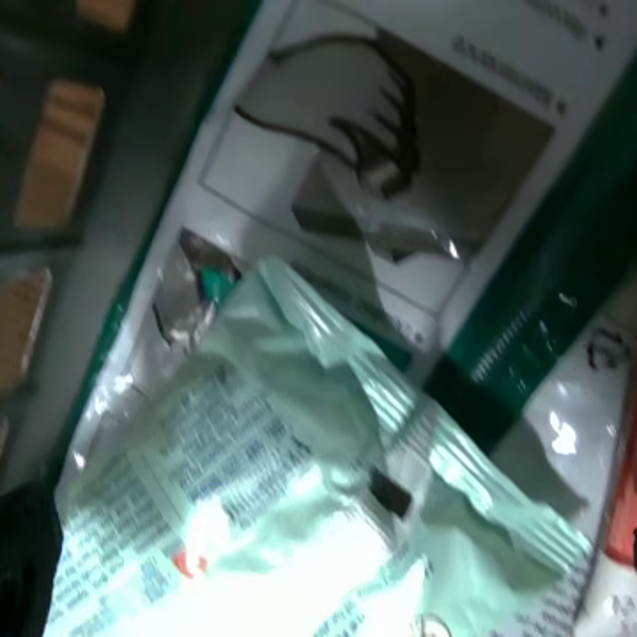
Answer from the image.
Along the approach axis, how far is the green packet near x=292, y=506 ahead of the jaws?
0.2 in

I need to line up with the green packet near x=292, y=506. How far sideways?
0.4 in to the left

